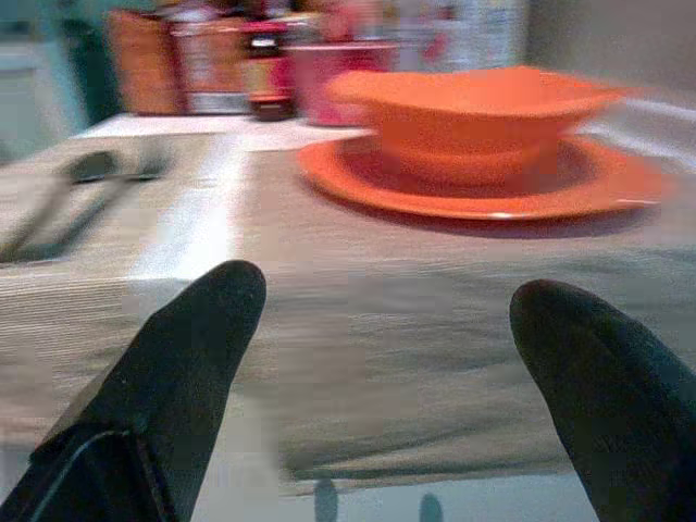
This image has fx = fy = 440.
If I drew a straight line from the plate @ (480, 190) to the spot at (451, 387), how long would it be?
=> approximately 5 inches
Tell me if the spot at (340, 159) is farther away than the spot at (409, 411).
=> yes
What's the distance between the spot at (440, 146) and the spot at (409, 411)?
=> approximately 6 inches
